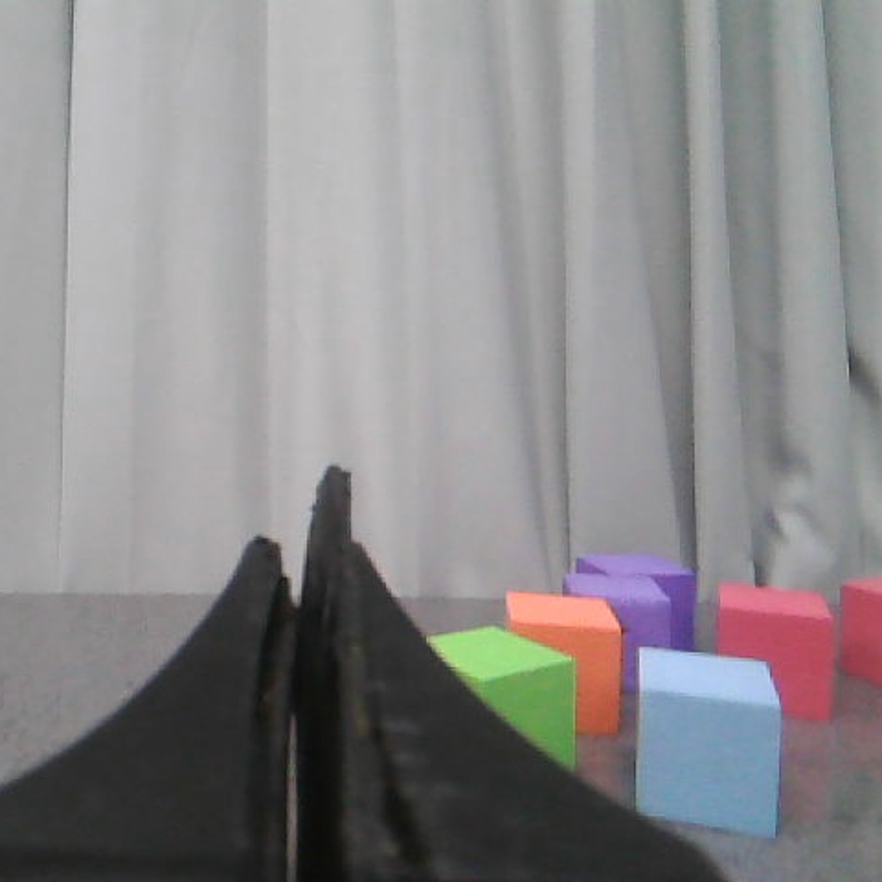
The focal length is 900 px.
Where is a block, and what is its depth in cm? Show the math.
Pixel: (710, 712)
Opposite edges: (706, 823), (712, 656)
Span in pixels = √((712 − 706)² + (823 − 656)²) = 167 px
Real span ≈ 7.8 cm
Distance from the camera = focal length × real span / span in pixels = 900 × 7.8 / 167 = 42.0 cm
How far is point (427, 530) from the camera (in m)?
0.79
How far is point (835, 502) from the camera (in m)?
0.78
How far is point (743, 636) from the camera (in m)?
0.54
